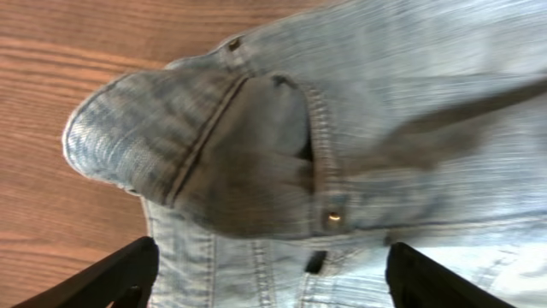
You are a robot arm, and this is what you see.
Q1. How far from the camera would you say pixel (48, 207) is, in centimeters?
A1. Around 22.6 cm

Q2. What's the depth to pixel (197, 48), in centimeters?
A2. Around 17.9 cm

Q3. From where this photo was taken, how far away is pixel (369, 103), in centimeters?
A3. Around 17.5 cm

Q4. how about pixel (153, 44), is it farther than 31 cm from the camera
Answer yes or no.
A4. No

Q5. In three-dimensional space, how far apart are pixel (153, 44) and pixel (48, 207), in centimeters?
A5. Around 16.4 cm

